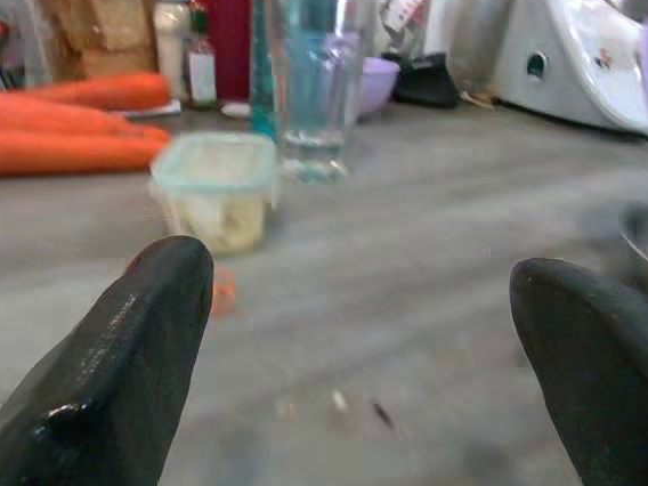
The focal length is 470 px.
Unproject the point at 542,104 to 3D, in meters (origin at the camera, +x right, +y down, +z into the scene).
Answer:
(0.294, -0.187, 0.612)

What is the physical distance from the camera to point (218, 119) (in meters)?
0.520

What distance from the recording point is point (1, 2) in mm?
477

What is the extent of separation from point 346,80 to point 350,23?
0.041 metres

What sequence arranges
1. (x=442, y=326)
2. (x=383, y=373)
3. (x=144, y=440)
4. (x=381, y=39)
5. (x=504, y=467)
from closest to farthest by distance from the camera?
(x=144, y=440)
(x=504, y=467)
(x=383, y=373)
(x=442, y=326)
(x=381, y=39)

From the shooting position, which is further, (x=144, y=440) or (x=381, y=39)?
(x=381, y=39)

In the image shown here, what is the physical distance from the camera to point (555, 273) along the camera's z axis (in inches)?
3.43

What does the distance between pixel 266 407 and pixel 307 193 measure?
0.205 meters

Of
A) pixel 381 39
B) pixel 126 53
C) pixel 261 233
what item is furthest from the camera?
pixel 381 39

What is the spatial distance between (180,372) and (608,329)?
0.071 m

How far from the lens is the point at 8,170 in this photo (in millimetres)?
332

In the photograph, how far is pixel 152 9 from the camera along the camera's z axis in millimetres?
519

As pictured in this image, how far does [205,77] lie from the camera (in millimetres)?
524

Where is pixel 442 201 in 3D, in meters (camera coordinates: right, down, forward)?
(0.089, -0.032, 0.347)

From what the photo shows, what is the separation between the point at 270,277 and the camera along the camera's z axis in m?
0.243

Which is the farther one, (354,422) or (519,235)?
(519,235)

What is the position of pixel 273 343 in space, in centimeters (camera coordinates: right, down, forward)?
(-2.2, 4.3, 19.7)

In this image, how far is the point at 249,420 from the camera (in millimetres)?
162

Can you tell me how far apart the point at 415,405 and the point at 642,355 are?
118 mm

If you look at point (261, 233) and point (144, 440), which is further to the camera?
point (261, 233)

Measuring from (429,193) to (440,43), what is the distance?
0.406m

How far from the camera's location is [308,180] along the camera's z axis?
0.370 m

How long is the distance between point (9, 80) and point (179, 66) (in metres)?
0.170
